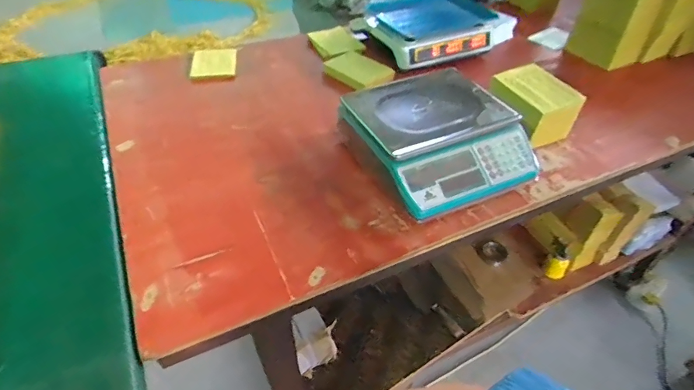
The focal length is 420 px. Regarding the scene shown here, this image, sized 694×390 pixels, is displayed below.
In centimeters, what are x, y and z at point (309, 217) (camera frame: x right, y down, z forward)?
(-6.9, 4.1, 77.9)

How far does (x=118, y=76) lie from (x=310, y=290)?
31.97 inches

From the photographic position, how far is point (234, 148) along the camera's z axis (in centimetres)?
91.7

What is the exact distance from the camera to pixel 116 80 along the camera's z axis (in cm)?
104.8

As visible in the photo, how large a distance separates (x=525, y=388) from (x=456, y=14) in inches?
45.03

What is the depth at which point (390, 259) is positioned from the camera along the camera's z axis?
69.7 centimetres

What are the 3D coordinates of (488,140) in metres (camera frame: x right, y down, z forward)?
(0.273, -0.104, 0.817)

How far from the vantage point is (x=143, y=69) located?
3.594ft

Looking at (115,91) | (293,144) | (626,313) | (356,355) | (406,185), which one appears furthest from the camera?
(626,313)

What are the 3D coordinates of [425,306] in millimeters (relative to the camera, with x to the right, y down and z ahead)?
(225, 322, 1211)

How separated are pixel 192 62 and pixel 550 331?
169.5 cm

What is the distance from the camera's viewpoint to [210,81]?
1.091 m

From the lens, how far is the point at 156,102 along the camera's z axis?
3.309 feet

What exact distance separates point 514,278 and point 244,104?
90.5cm

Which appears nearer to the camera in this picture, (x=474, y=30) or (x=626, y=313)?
(x=474, y=30)

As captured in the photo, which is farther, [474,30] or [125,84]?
[474,30]

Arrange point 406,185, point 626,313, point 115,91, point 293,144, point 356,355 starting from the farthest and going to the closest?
1. point 626,313
2. point 356,355
3. point 115,91
4. point 293,144
5. point 406,185

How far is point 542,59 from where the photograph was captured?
1.335m

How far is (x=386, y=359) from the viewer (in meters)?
1.143

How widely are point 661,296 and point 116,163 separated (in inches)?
78.83

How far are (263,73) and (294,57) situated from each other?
10.8 cm

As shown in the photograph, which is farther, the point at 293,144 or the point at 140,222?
the point at 293,144

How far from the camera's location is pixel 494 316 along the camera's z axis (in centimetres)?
123.6
